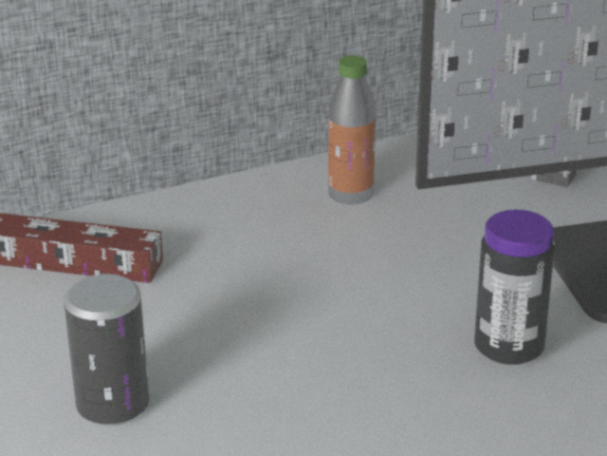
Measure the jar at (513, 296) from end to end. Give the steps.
Physical span ≈ 14.5 cm
Edge pixels: (509, 364), (520, 209)
Span in pixels = √((520 - 509)² + (364 - 209)²) = 155 px
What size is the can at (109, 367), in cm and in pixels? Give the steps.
Physical span ≈ 13.3 cm
Edge pixels: (99, 274), (116, 424)
Span in pixels = √((116 - 99)² + (424 - 274)²) = 151 px
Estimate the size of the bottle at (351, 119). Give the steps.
Physical span ≈ 16.6 cm
Edge pixels: (351, 55), (351, 203)
Span in pixels = 203 - 55 = 148 px
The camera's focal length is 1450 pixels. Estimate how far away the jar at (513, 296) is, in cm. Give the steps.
Distance from the camera = focal length · physical span / span in pixels = 1450 · 14.5 / 155 = 135.6 cm
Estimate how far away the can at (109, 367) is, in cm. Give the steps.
Distance from the camera = focal length · physical span / span in pixels = 1450 · 13.3 / 151 = 127.7 cm
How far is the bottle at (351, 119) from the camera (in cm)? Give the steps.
Distance from the camera = focal length · physical span / span in pixels = 1450 · 16.6 / 148 = 162.6 cm
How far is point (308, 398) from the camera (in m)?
1.306
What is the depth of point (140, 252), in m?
1.445
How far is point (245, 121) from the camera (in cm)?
193.3
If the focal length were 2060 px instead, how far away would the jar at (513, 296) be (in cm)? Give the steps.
Distance from the camera = focal length · physical span / span in pixels = 2060 · 14.5 / 155 = 192.7 cm
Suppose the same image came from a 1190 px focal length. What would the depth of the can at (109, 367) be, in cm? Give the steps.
Distance from the camera = focal length · physical span / span in pixels = 1190 · 13.3 / 151 = 104.8 cm
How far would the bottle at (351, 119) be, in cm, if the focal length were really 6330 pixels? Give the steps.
Distance from the camera = focal length · physical span / span in pixels = 6330 · 16.6 / 148 = 710.0 cm
